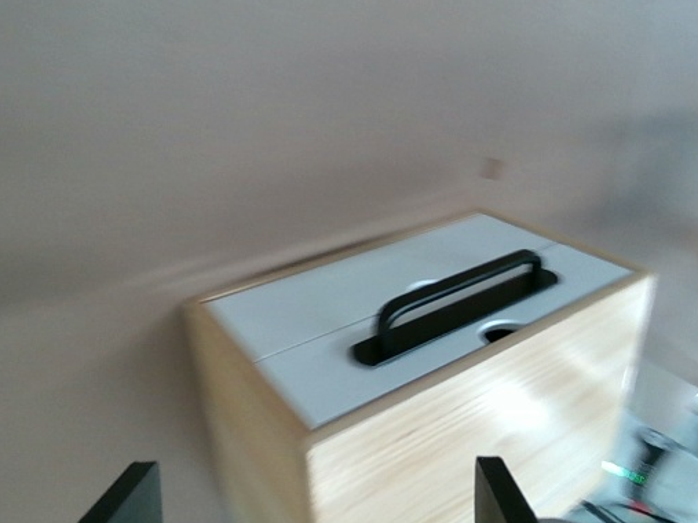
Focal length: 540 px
Query: Tell me which of pixel x=426, y=405 and pixel x=551, y=113 sits nearer to the lens.
1) pixel x=551, y=113
2) pixel x=426, y=405
Result: 2
Query: camera to pixel x=19, y=63 distance pls
1) 3 inches
2) 6 inches
3) 25 inches
4) 13 inches
Result: 4
Query: If you measured from the camera, how much farther would pixel x=636, y=208 be than pixel x=86, y=179?
1) 17 inches
2) 26 inches
Result: 1
Query: I need to know if pixel x=485, y=233 is closer than 9 inches to the camera.
1) Yes
2) No
Result: 2
Query: Please tell me the depth of pixel x=606, y=459 as seen from the camera.
1) 10 inches
2) 20 inches
Result: 2
Query: What's the distance between pixel x=551, y=113 and pixel x=636, y=208?
1) 11 inches
2) 16 inches
Result: 1
